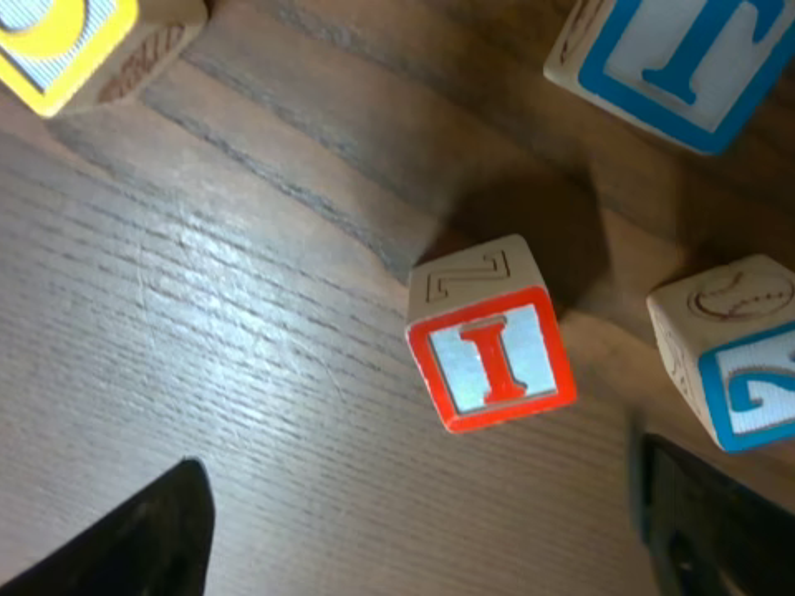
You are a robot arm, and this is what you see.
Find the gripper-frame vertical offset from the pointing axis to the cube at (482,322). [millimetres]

up 21 millimeters

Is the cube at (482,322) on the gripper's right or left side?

right

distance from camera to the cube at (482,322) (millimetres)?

approximately 109 millimeters

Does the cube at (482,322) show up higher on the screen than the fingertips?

yes

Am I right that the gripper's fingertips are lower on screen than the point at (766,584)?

no

